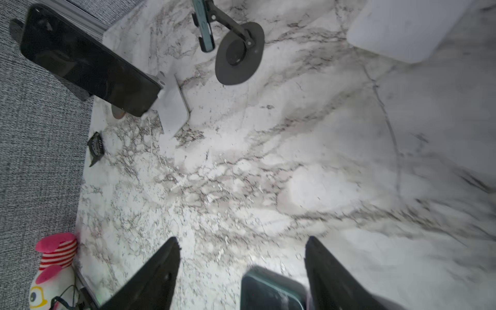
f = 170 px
Prompt: Align with the bare white folding stand at pixel 169,105: left or right?
Response: Left.

Prompt: Tell me how much farther the gripper must advance to line up with the bare white folding stand at pixel 169,105.
Response: 254mm.

Prompt: In the wrist-mounted camera's frame, is an up or a down shift needed to point at the bare white folding stand at pixel 169,105?
Response: Up.

